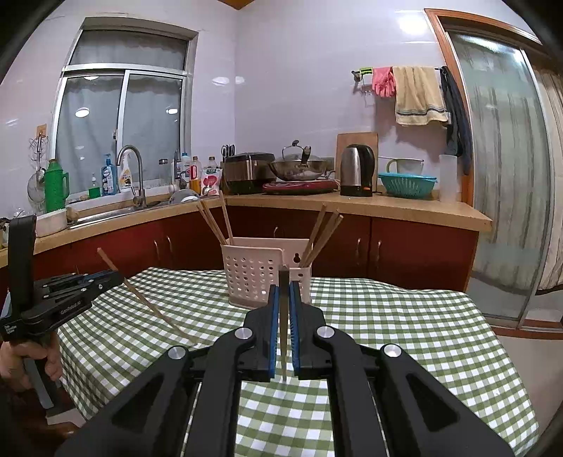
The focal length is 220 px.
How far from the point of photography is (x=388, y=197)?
2.832ft

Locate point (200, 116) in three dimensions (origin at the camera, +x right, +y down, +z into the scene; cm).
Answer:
(-65.2, -95.0, 142.5)

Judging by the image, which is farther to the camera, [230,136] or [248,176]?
[230,136]

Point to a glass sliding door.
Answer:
(503,169)

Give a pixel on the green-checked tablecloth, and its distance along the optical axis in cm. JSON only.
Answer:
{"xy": [405, 316], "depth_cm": 38.2}

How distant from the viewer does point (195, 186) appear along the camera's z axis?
1300mm

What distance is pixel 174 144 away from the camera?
4.830 ft

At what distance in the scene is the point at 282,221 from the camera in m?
0.89

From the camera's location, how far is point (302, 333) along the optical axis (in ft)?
0.27

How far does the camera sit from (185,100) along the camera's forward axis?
1.37 metres

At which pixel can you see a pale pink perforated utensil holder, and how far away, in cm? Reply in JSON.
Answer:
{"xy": [253, 271], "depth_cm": 42.7}

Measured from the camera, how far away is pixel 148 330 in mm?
353

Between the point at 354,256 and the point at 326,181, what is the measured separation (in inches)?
19.04

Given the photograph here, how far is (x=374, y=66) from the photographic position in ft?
2.99

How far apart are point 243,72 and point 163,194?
1.30 metres

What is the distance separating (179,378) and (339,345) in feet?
0.19

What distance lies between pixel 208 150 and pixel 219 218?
817 millimetres

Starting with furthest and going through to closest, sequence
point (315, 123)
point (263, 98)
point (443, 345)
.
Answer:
1. point (263, 98)
2. point (315, 123)
3. point (443, 345)

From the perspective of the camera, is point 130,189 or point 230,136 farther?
point 230,136

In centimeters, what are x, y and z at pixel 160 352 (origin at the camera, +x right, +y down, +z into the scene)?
(-22.2, 20.8, 30.4)
